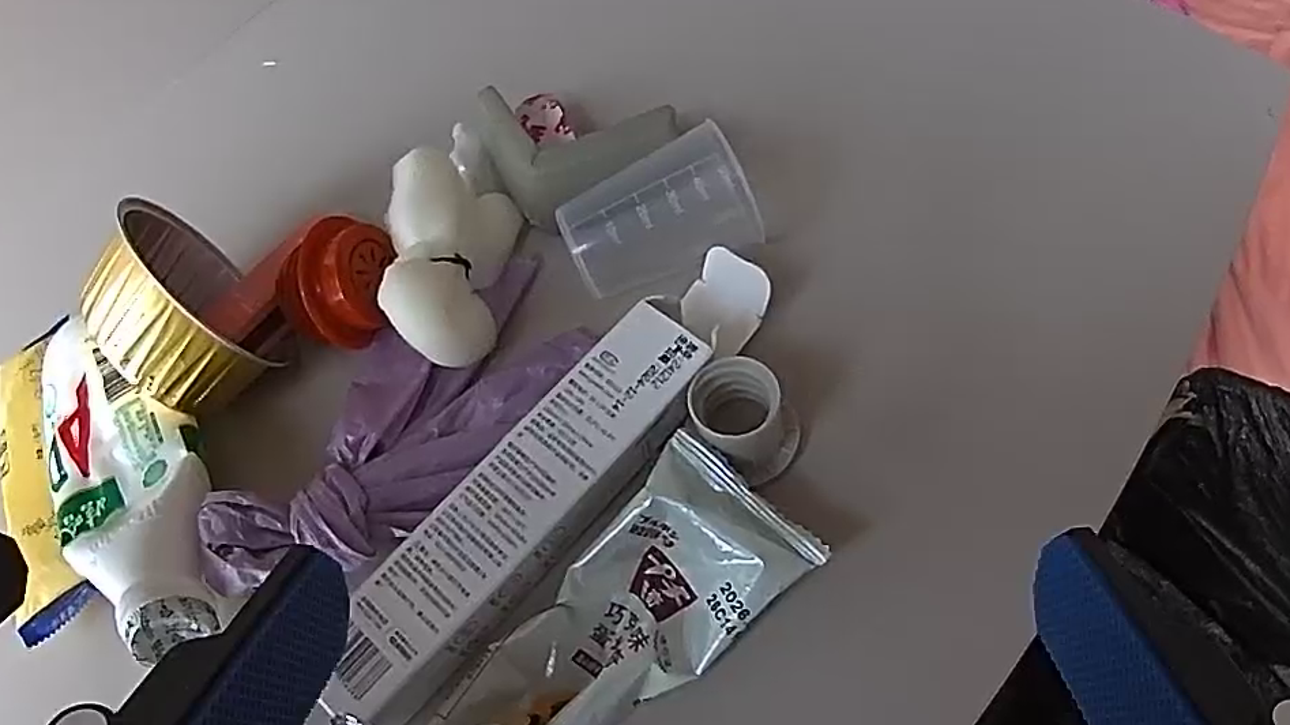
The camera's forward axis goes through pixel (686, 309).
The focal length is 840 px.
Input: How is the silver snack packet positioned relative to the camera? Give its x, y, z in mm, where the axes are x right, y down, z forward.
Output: 2, 60, 203
